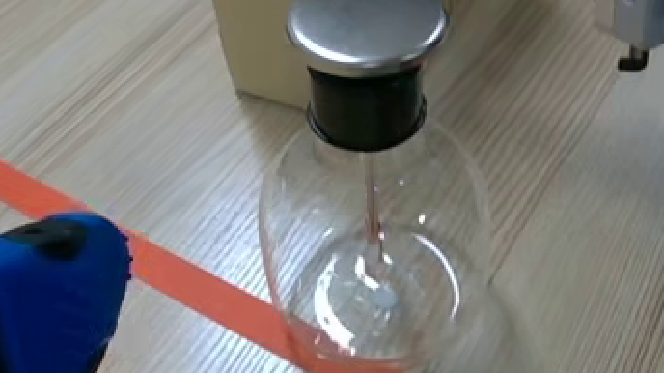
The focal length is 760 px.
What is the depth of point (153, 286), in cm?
35.8
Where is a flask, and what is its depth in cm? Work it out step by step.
Position in the image: (371, 207)
Endpoints: (271, 170), (477, 170)
Size in pixels = 477 - 271 = 206 px
Real size ≈ 7.9 cm
Depth = focal length * real size / size in pixels = 760 * 7.9 / 206 = 29.1 cm
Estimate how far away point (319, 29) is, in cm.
22.9
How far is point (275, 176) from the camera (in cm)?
29.5
